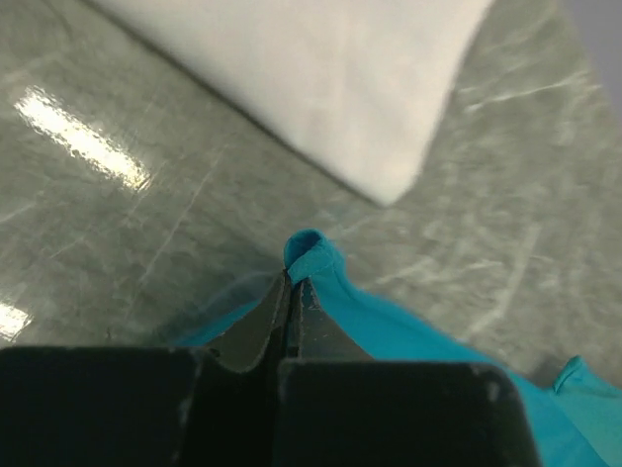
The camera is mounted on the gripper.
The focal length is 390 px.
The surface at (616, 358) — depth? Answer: Approximately 0.485m
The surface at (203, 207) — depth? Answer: Approximately 0.214m
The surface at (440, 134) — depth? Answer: Approximately 0.298m
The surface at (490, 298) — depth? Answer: Approximately 0.347m
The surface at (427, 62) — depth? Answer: Approximately 0.260m
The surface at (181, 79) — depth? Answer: Approximately 0.203m
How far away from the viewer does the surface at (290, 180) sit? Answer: Approximately 0.239m
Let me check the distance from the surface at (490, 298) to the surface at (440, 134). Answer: Approximately 0.157m
